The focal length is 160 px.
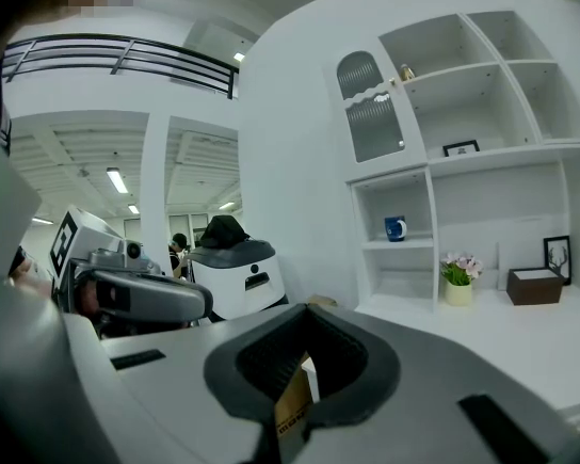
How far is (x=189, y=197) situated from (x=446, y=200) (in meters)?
5.557

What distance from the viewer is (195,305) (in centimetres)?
11.3

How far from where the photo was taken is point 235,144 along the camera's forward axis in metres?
2.336

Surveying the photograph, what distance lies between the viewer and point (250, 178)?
157.6cm

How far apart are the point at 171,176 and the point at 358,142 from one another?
3526 millimetres

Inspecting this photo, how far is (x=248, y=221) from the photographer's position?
1662 mm

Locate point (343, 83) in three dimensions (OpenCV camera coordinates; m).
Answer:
(0.210, -0.631, 0.507)

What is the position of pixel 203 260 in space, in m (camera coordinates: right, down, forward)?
(-0.485, 0.160, 0.851)

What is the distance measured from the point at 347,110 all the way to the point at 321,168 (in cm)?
43.3

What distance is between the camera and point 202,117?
1426mm

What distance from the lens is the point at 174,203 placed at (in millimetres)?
4647

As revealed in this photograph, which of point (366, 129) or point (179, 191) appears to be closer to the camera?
point (366, 129)

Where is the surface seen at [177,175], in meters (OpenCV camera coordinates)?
(-2.204, -1.068, 2.753)

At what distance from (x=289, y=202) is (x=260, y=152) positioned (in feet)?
2.071

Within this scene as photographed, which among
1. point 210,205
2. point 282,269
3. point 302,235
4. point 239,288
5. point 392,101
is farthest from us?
point 210,205

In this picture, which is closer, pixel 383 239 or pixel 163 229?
pixel 383 239

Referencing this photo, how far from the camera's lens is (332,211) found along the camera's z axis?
92.9 centimetres

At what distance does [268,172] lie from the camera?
135.2cm

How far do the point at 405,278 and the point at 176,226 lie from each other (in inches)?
265.30

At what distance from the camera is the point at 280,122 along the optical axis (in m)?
1.173

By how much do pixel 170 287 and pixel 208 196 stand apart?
5324mm

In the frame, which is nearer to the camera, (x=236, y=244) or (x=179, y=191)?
(x=236, y=244)

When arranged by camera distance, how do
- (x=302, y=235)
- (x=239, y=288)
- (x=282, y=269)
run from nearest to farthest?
1. (x=239, y=288)
2. (x=302, y=235)
3. (x=282, y=269)
